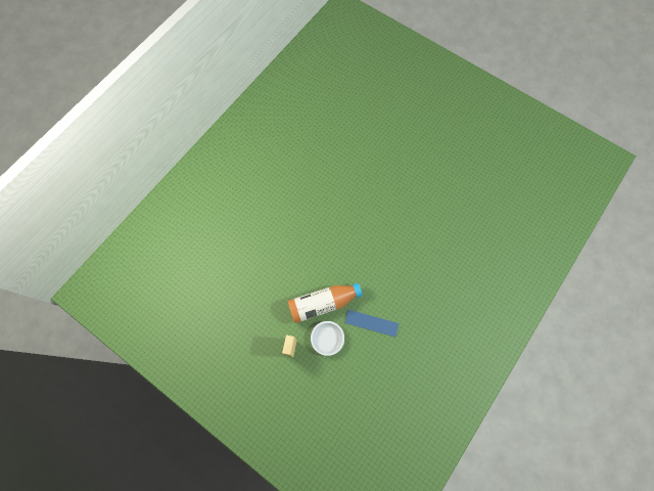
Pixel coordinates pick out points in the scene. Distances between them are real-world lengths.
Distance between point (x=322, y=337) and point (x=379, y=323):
130 mm
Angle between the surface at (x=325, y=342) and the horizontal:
0 deg
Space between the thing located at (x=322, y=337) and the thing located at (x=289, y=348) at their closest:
31 mm
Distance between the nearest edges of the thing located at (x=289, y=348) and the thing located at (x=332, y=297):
33 mm
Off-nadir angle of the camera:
18 deg
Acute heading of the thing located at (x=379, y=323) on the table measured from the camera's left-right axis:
16 deg
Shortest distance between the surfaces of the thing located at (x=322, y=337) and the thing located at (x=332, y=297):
16 mm
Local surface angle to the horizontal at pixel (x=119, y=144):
90 deg
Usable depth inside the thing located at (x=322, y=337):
16 mm
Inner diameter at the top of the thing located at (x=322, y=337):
65 mm
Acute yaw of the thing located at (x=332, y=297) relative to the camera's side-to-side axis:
18 deg
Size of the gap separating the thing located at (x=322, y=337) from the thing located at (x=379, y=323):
18 mm
